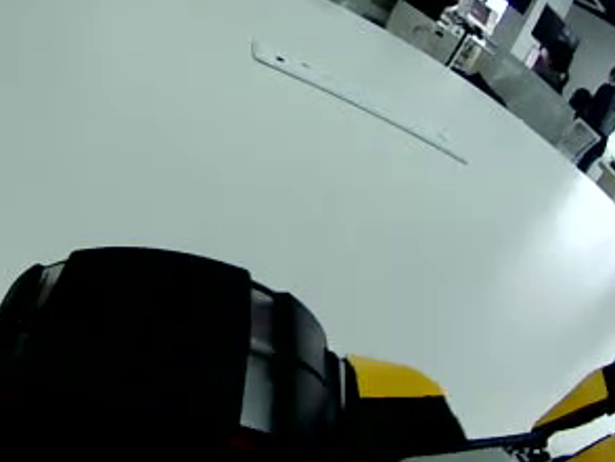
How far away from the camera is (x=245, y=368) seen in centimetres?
7.3

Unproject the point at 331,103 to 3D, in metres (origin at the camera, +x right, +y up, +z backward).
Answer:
(0.027, 0.123, -0.424)

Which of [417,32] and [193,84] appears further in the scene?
[417,32]

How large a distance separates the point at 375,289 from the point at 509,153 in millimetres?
597

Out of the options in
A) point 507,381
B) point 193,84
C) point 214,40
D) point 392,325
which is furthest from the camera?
point 214,40

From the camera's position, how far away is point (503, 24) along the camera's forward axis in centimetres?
378.6

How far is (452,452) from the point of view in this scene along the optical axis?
76 millimetres

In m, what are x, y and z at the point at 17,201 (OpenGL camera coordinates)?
(-0.121, 0.009, -0.158)

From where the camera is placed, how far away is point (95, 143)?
0.210 metres

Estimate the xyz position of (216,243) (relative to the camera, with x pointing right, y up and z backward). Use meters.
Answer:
(-0.043, -0.006, -0.210)

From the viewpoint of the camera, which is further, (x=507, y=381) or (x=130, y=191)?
(x=507, y=381)

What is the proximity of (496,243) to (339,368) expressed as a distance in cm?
35.4

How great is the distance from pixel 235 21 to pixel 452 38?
3120 millimetres

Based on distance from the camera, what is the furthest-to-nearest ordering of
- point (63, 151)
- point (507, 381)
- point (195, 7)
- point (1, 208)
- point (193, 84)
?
point (195, 7) → point (193, 84) → point (507, 381) → point (63, 151) → point (1, 208)

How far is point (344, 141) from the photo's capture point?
0.372m

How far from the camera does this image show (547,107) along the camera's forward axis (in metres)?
1.831

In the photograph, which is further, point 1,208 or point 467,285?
point 467,285

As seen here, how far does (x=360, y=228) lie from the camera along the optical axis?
289mm

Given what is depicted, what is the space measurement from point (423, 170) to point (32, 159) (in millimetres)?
349

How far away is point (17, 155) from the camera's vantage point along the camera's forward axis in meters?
0.173

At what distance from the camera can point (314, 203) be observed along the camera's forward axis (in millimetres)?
280

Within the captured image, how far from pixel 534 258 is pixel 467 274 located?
6.74 inches

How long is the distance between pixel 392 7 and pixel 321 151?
9.973 feet
